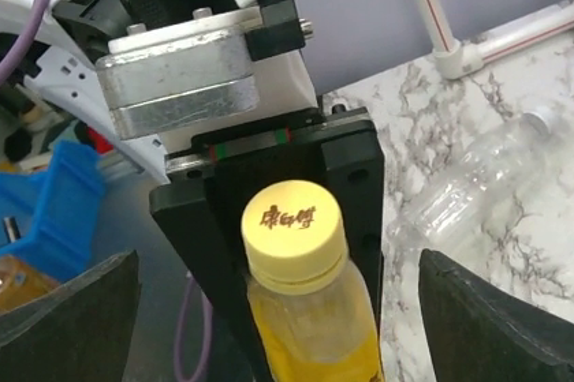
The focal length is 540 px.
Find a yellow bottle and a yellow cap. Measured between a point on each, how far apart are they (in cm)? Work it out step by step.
Yellow bottle: at (308, 289), depth: about 15.7 cm
Yellow cap: at (291, 221), depth: about 15.3 cm
Difference in the image plane: about 2.1 cm
Depth difference = 15.7 - 15.3 = 0.4 cm
Total distance = sqrt(difference in the image plane^2 + depth difference^2) = sqrt(2.1^2 + 0.4^2) = 2.1 cm
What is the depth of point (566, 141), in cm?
55.6
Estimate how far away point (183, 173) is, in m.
0.20
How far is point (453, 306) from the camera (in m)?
0.11
